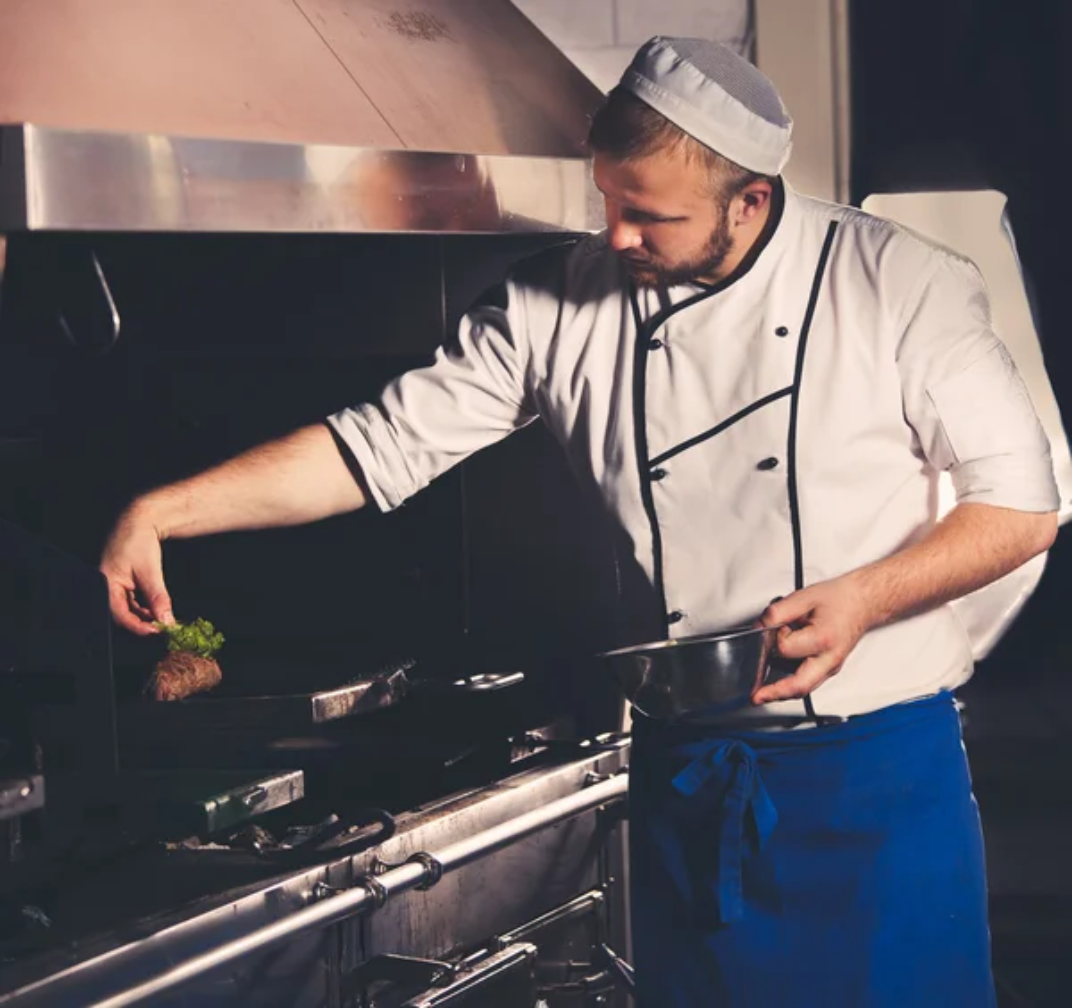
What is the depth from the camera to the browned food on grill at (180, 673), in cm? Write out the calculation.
Edges: (150, 676), (221, 676)
Physical size parallel to the image plane ≈ 8.2 cm
Size in pixels = 221 - 150 = 71 px
Focal length ≈ 2630 px
Distance from the camera = focal length × physical size / size in pixels = 2630 × 8.2 / 71 = 303.7 cm
